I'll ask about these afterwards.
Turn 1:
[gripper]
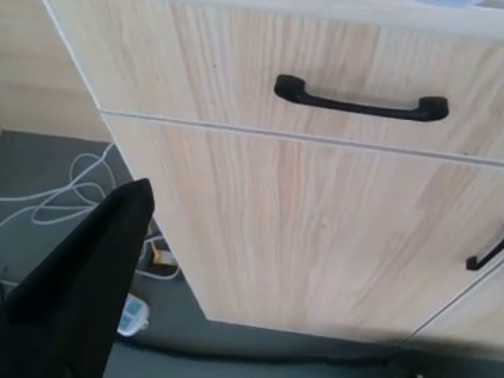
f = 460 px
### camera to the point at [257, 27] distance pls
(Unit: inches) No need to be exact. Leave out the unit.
12

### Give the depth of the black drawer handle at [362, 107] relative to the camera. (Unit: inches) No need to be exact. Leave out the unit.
13

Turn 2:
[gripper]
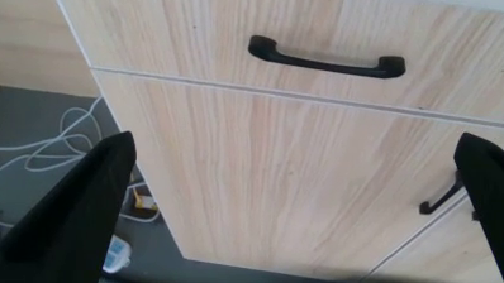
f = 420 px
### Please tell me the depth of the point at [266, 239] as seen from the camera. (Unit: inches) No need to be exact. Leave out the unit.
31

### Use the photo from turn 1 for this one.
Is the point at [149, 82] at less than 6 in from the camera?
no

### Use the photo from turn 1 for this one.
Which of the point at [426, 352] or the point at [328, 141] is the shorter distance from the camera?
point at [328, 141]

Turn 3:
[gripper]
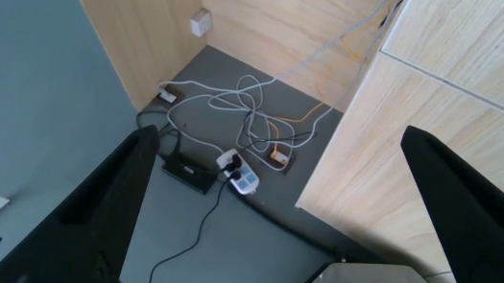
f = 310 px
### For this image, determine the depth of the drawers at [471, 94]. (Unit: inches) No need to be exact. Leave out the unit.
16

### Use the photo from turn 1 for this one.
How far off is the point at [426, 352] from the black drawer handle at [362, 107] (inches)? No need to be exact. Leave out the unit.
32

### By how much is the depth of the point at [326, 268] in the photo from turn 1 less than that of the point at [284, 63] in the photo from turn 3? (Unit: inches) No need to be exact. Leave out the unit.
22

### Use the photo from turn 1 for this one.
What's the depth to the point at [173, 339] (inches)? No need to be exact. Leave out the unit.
40

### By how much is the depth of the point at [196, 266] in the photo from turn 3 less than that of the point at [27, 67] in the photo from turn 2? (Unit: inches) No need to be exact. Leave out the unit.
8

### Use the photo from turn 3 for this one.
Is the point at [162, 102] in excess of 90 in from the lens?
no

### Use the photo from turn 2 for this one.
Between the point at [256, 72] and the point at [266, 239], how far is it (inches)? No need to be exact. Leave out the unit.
19

